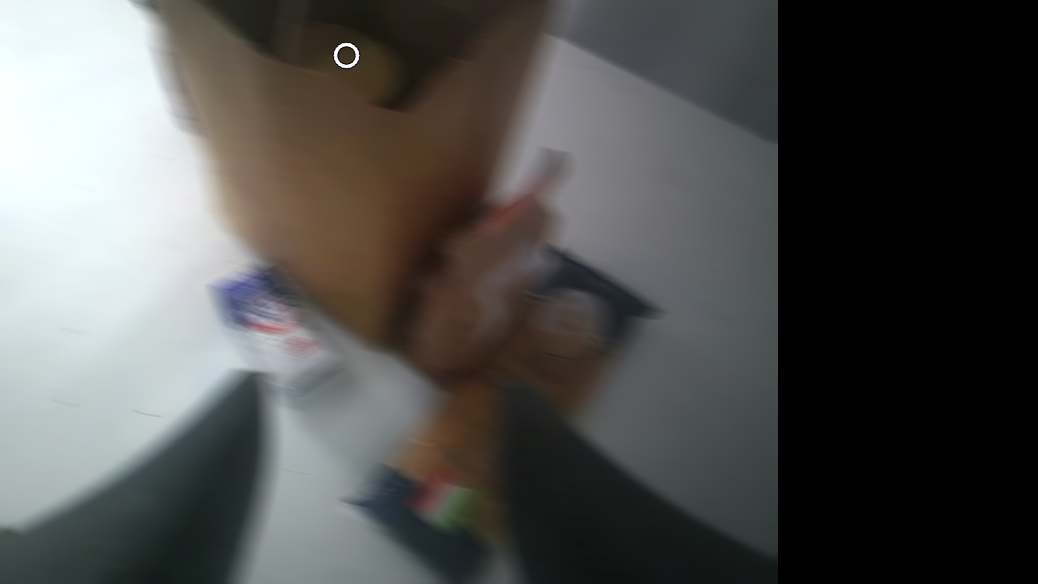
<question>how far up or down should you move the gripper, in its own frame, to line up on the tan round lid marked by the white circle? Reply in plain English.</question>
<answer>Roughly 0.062 m up.</answer>
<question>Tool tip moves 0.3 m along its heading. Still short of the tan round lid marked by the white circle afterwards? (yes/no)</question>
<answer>yes</answer>
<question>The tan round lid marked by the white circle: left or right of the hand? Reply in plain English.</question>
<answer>That's left.</answer>
